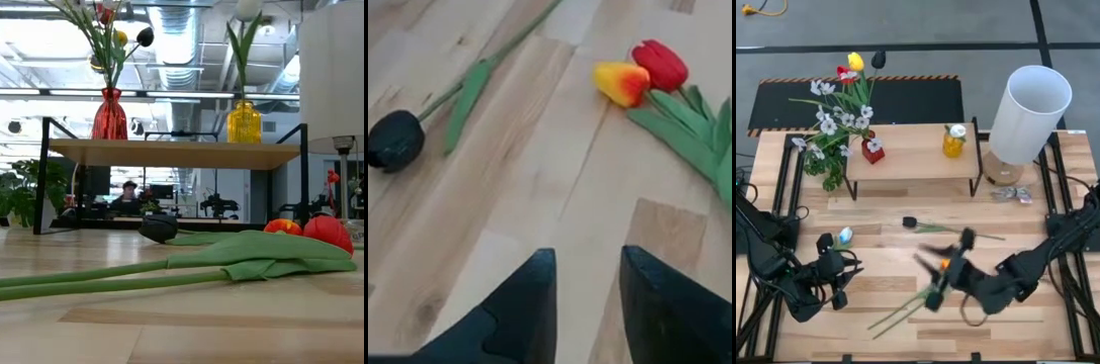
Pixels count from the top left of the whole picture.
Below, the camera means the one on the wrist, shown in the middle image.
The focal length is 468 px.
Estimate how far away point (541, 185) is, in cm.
31.9
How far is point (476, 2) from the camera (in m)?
0.46
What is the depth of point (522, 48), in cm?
40.9
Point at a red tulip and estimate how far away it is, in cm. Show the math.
Location: (663, 65)
Opposite edges: (644, 40), (677, 89)
Size in pixels = sqrt((677 - 644)^2 + (89 - 40)^2) = 59 px
Physical size ≈ 4.7 cm
Distance from the camera = focal length * physical size / size in pixels = 468 * 4.7 / 59 = 37.3 cm
